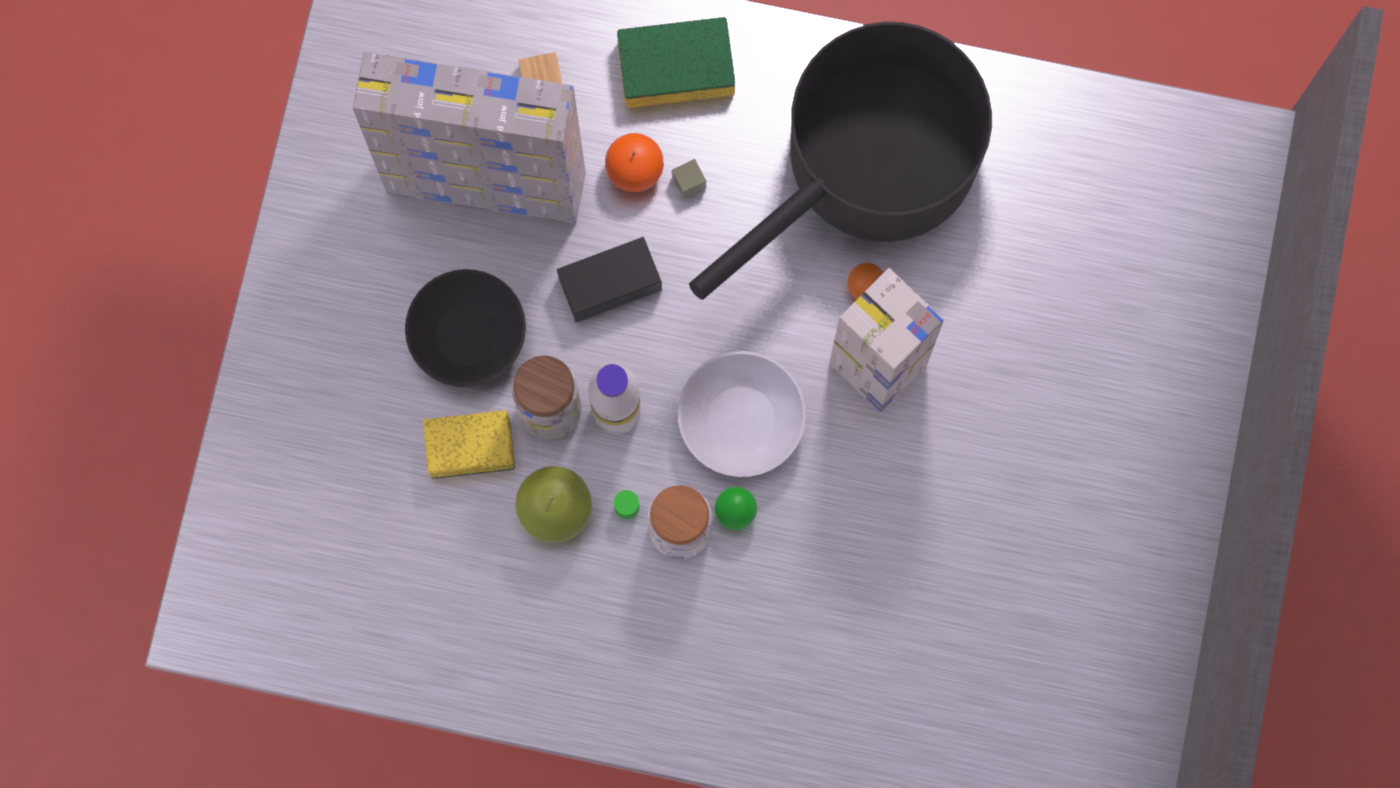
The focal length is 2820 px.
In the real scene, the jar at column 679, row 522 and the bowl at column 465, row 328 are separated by 0.32 m, point to point.
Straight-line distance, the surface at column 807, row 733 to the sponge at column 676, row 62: 0.69 m.
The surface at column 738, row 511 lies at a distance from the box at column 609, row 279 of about 0.27 m.
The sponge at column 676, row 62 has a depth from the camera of 2.89 m.
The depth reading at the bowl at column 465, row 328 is 2.87 m.
